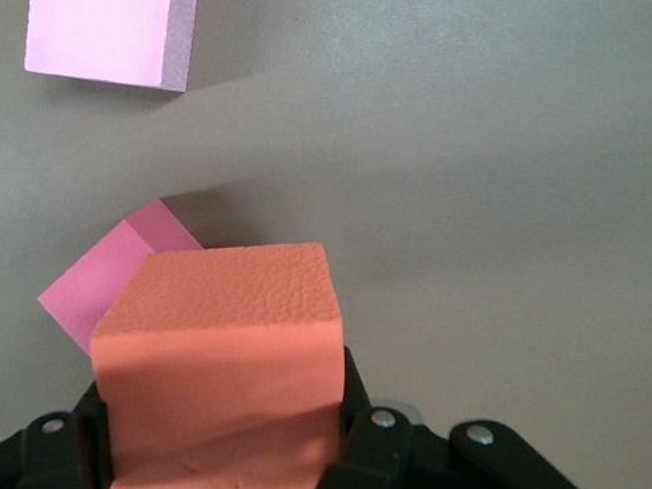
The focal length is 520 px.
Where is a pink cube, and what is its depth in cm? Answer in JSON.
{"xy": [111, 4], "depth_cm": 22.4}
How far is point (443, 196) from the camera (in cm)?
28.7
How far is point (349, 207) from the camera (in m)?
0.29
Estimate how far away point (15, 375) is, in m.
0.32
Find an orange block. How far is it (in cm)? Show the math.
Location: (217, 349)
Opposite edges: (95, 370), (342, 370)
Apparent size = 342 - 95 = 247 px
Actual size ≈ 5.9 cm
Distance = focal length · actual size / apparent size = 520 · 5.9 / 247 = 12.4 cm
